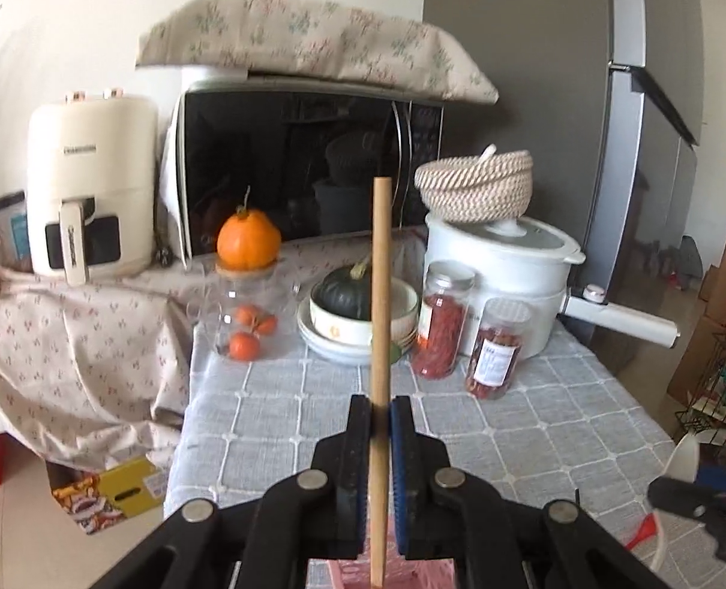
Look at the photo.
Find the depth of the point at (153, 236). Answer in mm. 533 mm
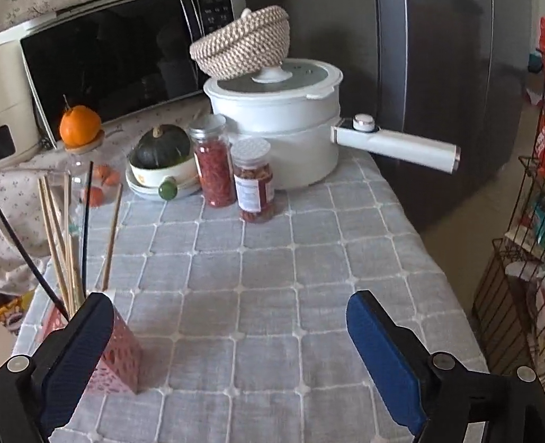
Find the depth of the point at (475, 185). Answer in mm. 947 mm
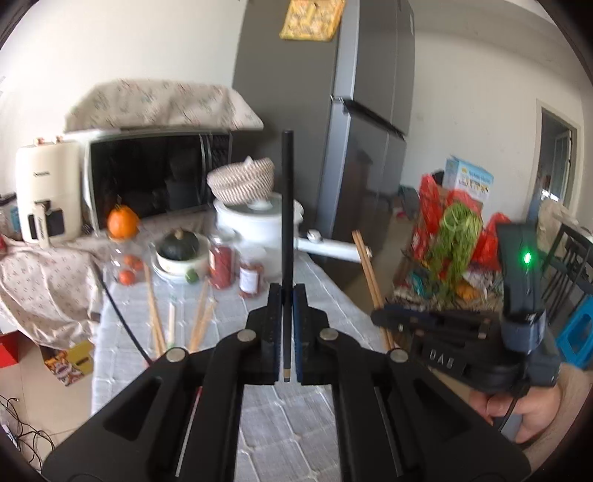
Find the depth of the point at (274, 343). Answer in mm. 75 mm
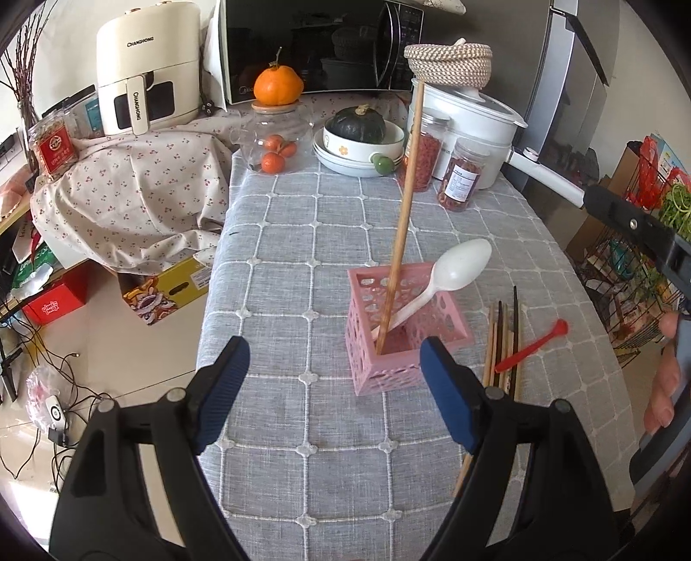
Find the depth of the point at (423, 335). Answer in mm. 229 mm
